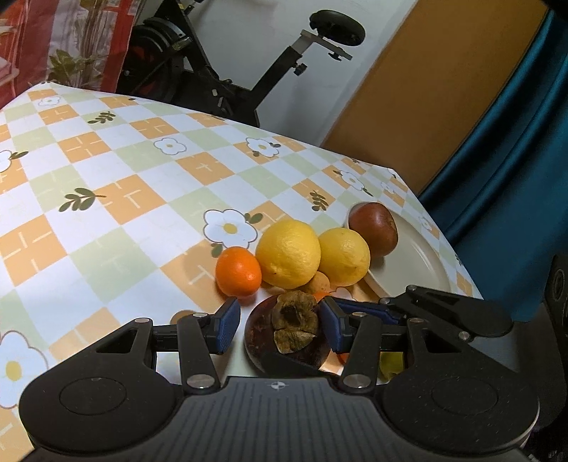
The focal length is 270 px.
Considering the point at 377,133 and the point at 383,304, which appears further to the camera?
the point at 377,133

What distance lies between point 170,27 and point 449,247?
122.0 centimetres

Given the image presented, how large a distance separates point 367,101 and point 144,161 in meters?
0.554

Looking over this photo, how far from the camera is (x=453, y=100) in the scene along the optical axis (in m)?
0.508

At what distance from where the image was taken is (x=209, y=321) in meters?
0.107

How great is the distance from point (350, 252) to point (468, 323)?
0.126 meters

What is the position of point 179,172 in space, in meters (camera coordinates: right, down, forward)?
(-0.115, -0.077, 0.282)

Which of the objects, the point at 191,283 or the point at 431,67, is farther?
the point at 431,67

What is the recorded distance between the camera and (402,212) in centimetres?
49.9

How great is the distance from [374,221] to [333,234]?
77mm

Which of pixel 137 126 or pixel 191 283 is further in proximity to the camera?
pixel 137 126

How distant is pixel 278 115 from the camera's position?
122.1 cm

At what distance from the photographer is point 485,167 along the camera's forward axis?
0.555 metres

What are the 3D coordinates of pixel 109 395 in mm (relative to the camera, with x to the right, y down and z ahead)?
(-42, 38, 47)

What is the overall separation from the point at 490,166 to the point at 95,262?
0.838 meters

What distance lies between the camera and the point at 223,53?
1046 mm

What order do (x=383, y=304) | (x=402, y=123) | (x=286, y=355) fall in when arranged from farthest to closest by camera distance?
(x=402, y=123) > (x=383, y=304) > (x=286, y=355)

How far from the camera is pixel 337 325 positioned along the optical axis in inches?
4.33

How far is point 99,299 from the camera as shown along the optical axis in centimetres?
15.5

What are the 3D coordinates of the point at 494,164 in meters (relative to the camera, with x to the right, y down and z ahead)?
(0.583, -0.204, 0.527)

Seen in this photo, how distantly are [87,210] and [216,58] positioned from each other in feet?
4.054

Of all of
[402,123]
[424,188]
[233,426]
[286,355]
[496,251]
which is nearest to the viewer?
[233,426]

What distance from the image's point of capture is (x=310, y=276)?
0.219m
